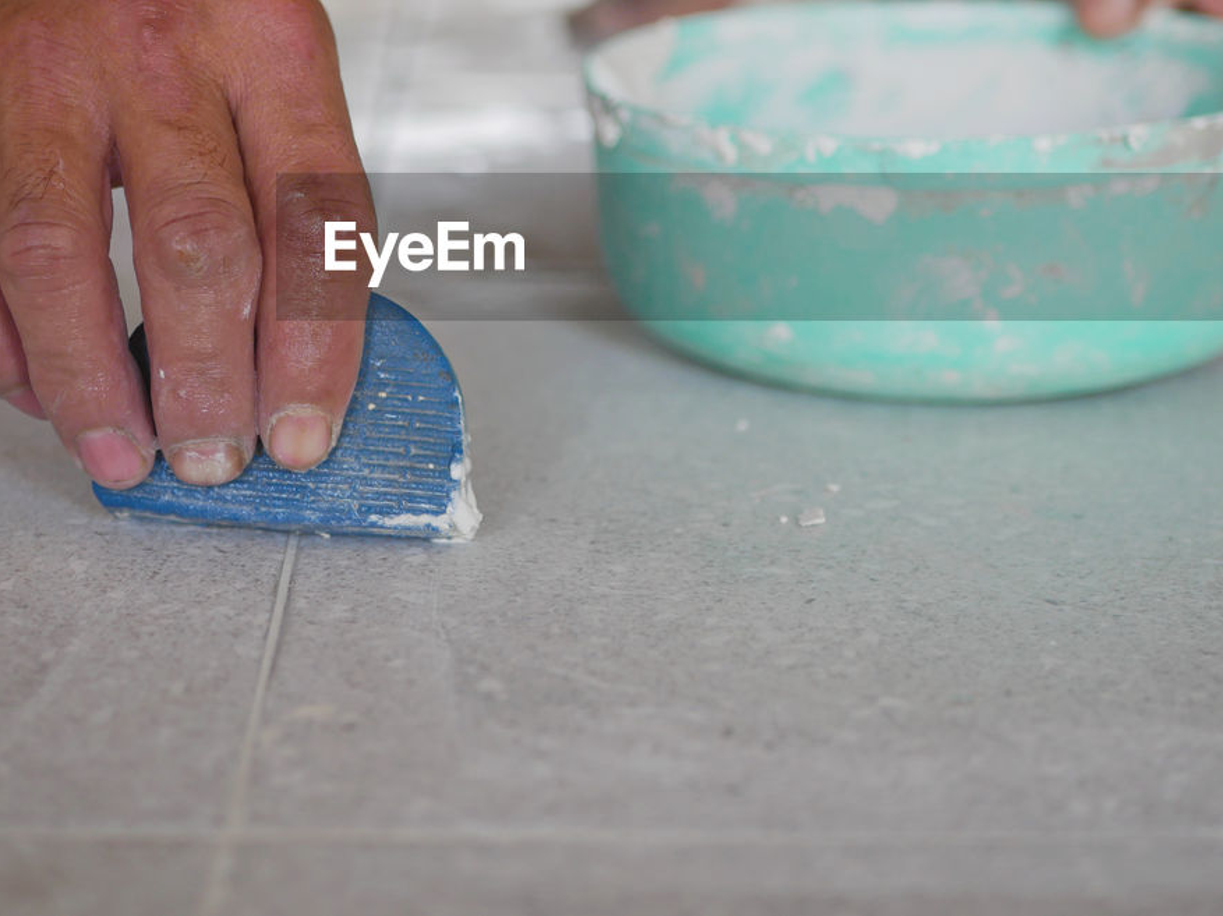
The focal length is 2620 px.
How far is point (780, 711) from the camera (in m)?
0.645
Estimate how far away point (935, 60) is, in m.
0.977
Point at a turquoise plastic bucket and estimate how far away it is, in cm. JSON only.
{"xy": [950, 190], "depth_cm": 78.1}
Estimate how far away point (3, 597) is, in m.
0.699
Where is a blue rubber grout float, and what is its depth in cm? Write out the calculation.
Pixel: (364, 462)
Edge pixels: (117, 515), (460, 418)
Size in pixels = √((460 − 117)² + (515 − 418)²) = 356 px
Actual size ≈ 9.8 cm
Distance = focal length × actual size / size in pixels = 2620 × 9.8 / 356 = 72.1 cm
